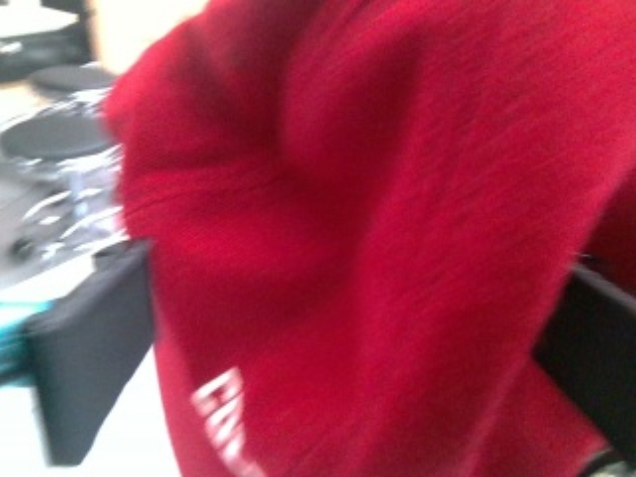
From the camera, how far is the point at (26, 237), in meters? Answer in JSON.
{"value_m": 1.33}
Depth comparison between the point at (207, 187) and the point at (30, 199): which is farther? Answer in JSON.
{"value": "point at (30, 199)"}
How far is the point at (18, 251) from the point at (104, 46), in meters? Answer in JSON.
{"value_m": 1.71}
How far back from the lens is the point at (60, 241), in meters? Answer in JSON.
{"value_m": 1.33}
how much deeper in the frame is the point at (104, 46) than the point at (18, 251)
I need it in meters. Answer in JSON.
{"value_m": 1.18}
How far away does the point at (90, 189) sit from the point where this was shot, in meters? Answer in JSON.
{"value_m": 1.59}
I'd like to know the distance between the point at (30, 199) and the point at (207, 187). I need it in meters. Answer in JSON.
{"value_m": 1.84}
